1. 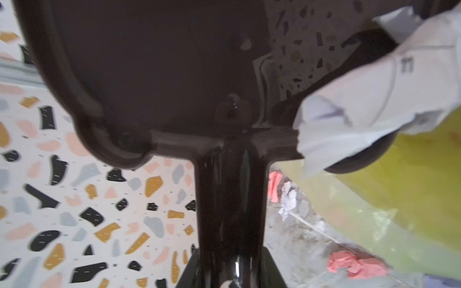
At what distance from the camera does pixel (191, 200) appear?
Looks like 21.6 inches.
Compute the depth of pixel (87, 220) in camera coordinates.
14.8 inches from the camera.
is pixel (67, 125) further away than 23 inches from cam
Nope
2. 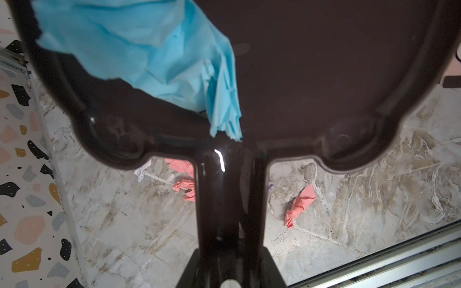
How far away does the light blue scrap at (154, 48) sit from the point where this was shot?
Its depth is about 2.4 inches.
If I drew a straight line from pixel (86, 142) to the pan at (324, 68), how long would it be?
They're about 3.7 inches apart.
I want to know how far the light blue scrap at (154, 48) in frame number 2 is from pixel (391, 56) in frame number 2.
Straight line: 3.4 inches.
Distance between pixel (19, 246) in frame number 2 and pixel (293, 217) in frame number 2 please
That's roughly 22.2 inches.
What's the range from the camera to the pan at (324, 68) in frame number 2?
Looks like 2.8 inches.
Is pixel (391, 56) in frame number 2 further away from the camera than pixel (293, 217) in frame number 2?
Nope
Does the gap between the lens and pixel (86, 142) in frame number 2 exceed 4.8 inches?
Nope
